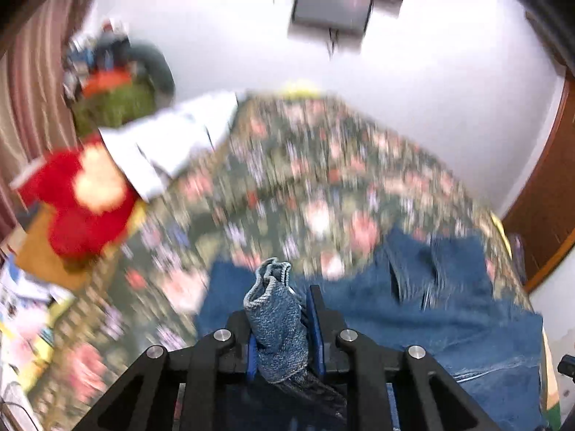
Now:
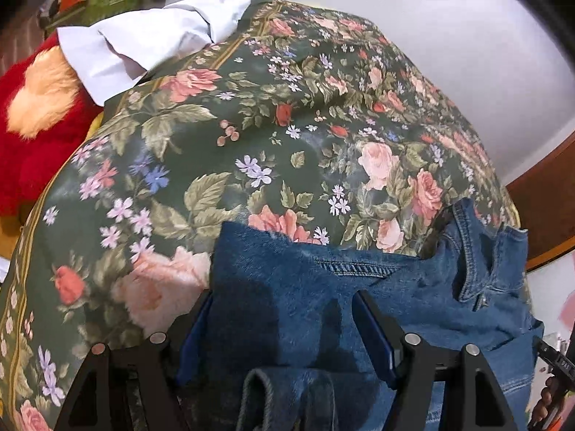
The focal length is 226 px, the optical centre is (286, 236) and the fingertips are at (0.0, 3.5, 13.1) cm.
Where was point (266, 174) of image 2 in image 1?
[242, 235]
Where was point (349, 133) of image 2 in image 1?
[298, 202]
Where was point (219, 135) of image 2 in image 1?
[214, 217]
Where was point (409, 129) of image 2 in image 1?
[359, 184]
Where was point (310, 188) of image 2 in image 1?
[271, 242]
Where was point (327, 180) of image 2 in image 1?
[282, 236]
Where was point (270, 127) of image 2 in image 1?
[244, 211]
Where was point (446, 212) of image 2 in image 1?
[381, 240]
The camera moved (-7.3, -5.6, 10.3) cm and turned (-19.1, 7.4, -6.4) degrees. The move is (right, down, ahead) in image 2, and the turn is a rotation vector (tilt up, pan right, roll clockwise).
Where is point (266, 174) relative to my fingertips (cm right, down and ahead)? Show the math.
Match in image 1: (242, 235)
Lens distortion: small
With the camera's turn undone = (242, 235) rotated by (19.1, -7.4, 6.4) degrees = (212, 148)
Disparity in x = 212 - 266 = -54 px
Pixels from centre = 212 - 286 = -74 px
Depth = (focal length × move right - pixels from centre × move ahead) / disparity = (226 × (-7.3) - (-74) × 10.3) / (-54) = (-1649.8 - (-762.2)) / (-54) = -887.6 / (-54) = 16.4 cm
Right of the camera = (x - centre x) × depth / focal length = (266 - 286) × 16.4 / 226 = -1.5 cm
Down from the camera = (y - centre y) × depth / focal length = (174 - 236) × 16.4 / 226 = -4.5 cm
From the fingertips = (right, down, depth) - fingertips = (-1.5, -4.5, 16.4) - (0.0, 3.5, 13.1) = (-1.5, -8.0, 3.3) cm
Between the fingers? no
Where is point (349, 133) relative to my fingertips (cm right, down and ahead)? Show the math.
Match in image 1: (298, 202)
Lens distortion: too large to triangulate
Depth ≈ 19.8 cm
Right of the camera ≈ 6.2 cm
Down from the camera ≈ -10.0 cm
From the fingertips = (right, down, depth) - fingertips = (6.2, -10.0, 19.8) - (0.0, 3.5, 13.1) = (6.2, -13.5, 6.7) cm
Between the fingers? no
